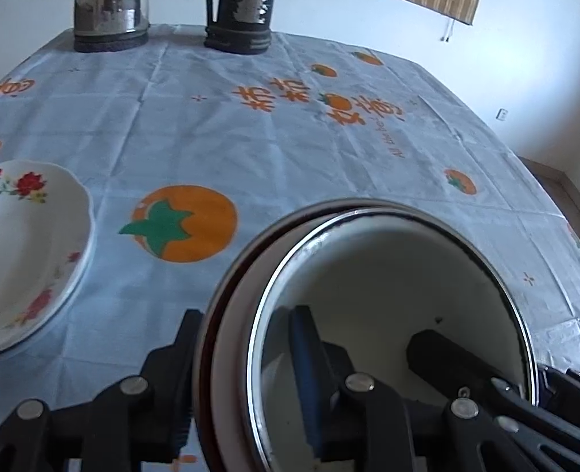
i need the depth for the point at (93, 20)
Its depth is about 0.489 metres.
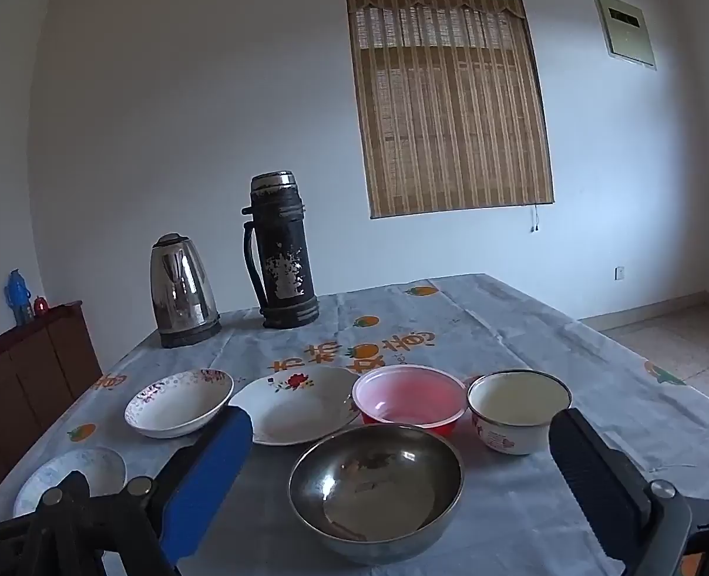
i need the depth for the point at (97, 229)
Its depth is about 1.991 metres.
